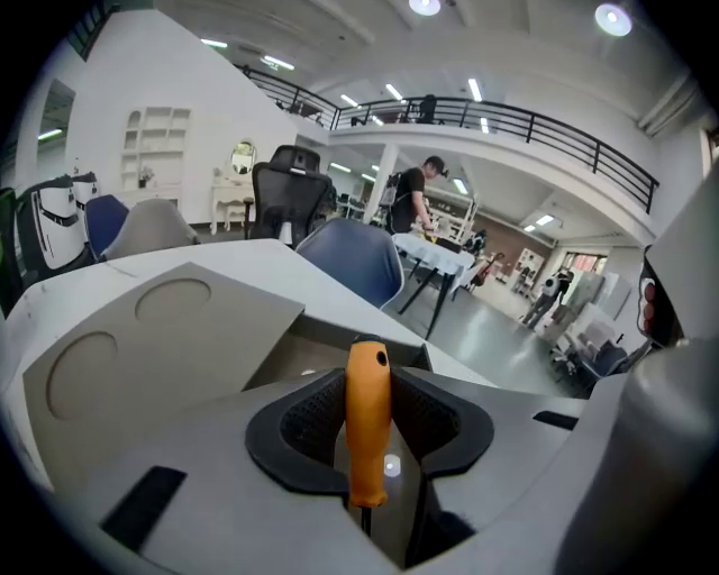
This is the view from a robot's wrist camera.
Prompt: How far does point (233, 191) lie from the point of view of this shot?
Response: 2.061 metres

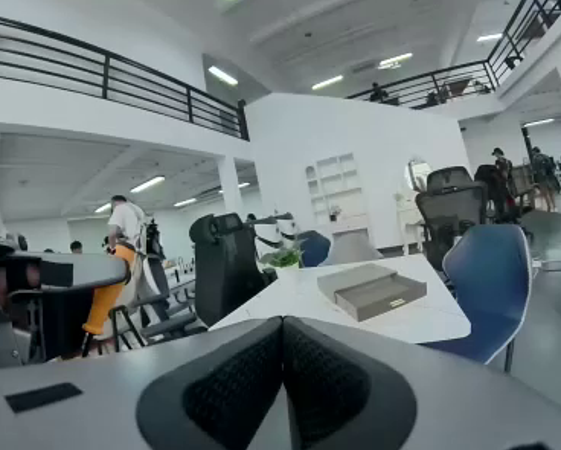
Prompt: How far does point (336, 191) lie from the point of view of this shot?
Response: 3.969 metres

